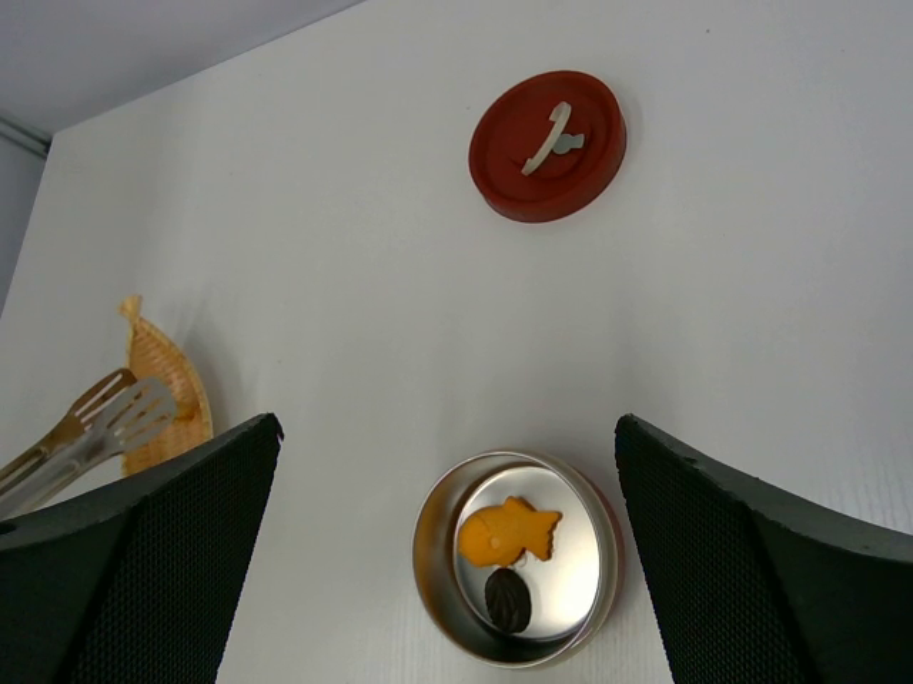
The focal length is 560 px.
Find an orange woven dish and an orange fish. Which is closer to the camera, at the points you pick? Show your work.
Orange woven dish: at (153, 356), depth ≈ 51.3 cm
Orange fish: at (495, 535), depth ≈ 33.3 cm
Depths: 33.3 < 51.3
Closer: orange fish
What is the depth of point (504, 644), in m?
0.32
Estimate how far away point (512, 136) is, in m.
0.42
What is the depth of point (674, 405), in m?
0.33
